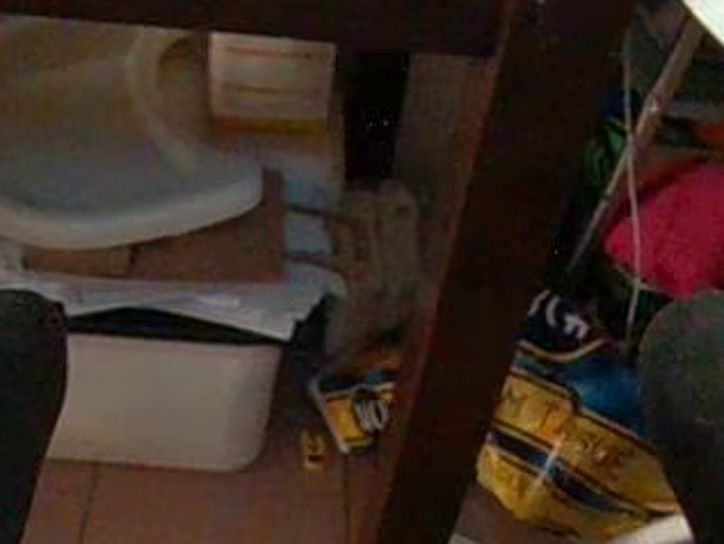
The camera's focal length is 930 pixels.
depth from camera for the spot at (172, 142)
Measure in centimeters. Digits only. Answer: 92.5
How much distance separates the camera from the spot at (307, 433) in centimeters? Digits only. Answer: 103.1
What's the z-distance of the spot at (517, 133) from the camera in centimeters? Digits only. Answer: 49.1
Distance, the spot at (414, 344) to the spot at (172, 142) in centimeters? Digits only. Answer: 41.3
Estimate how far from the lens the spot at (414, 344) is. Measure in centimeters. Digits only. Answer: 62.6
